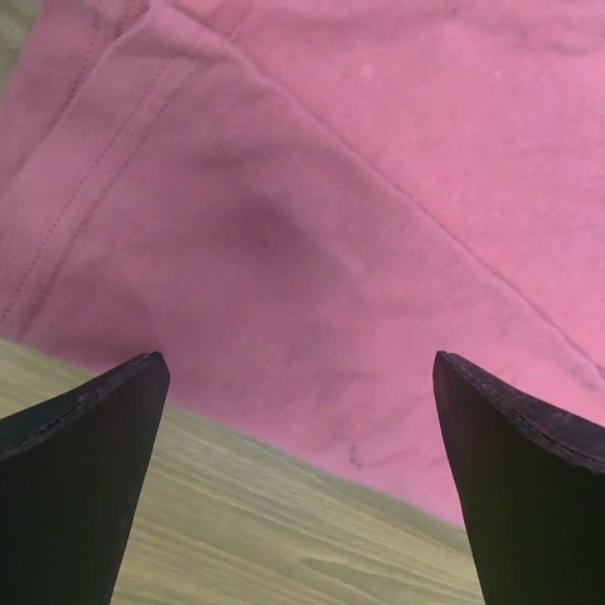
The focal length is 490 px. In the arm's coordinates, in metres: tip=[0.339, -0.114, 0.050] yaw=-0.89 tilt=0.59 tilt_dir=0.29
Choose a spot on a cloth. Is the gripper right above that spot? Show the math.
Cloth: at (303, 195)
Going straight down, the gripper lands at: (278, 320)
Offset right in the picture ≈ 0.009 m
Offset up in the picture ≈ 0.045 m
Picture right, in the arm's axes = (cos(yaw), sin(yaw)) = (cos(-0.89), sin(-0.89)) = (0.629, -0.777)
Picture up, in the arm's axes = (-sin(yaw), cos(yaw)) = (0.777, 0.629)
Move = offset right × picture right + offset up × picture up = 0.009 × (0.629, -0.777) + 0.045 × (0.777, 0.629) = (0.041, 0.021) m
Target = tip + move = (0.339, -0.114) + (0.041, 0.021) = (0.380, -0.093) m
Distance to move = √(0.041² + 0.021²) = 0.046 m
Lined up (within 0.02 m)? 0.046 ≥ 0.02, so no
